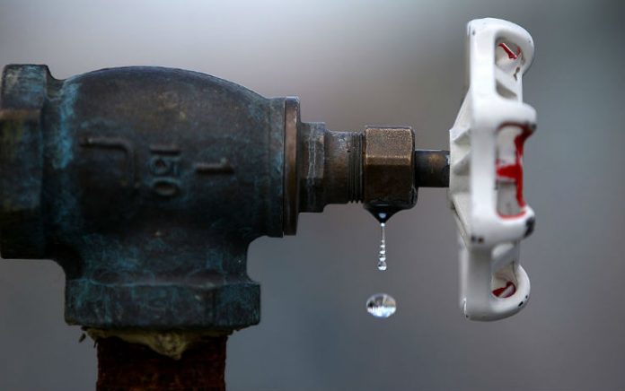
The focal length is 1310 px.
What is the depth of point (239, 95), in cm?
34.1
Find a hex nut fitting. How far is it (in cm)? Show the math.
Pixel: (389, 168)
Endpoints: (387, 126), (391, 209)
Span in pixels = √((391 − 387)² + (209 − 126)²) = 83 px
Real span ≈ 2.2 cm
Depth = focal length × real span ÷ span in pixels = 1310 × 2.2 ÷ 83 = 34.7 cm
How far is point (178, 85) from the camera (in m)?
0.337
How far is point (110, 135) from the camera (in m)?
0.329
